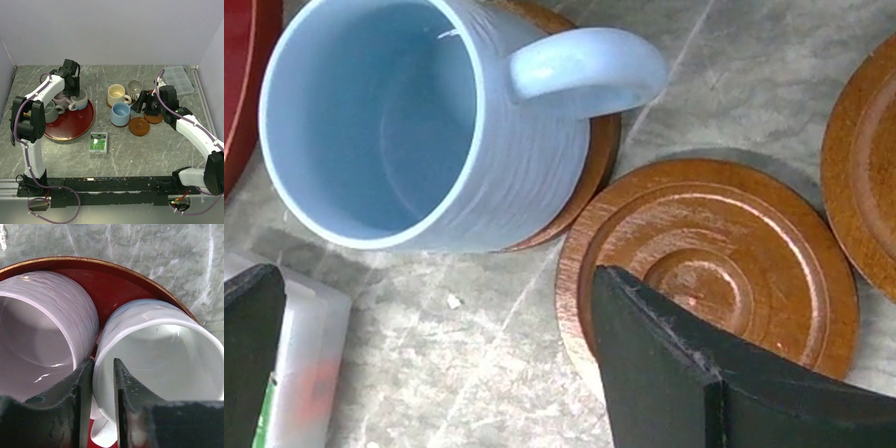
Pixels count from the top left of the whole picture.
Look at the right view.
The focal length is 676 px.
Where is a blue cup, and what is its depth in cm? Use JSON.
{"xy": [389, 122], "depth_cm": 30.3}
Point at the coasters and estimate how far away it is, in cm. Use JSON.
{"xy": [580, 178], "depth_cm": 27.1}
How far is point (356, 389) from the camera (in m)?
0.353
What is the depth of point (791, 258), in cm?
23.3
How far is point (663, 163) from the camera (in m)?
0.256
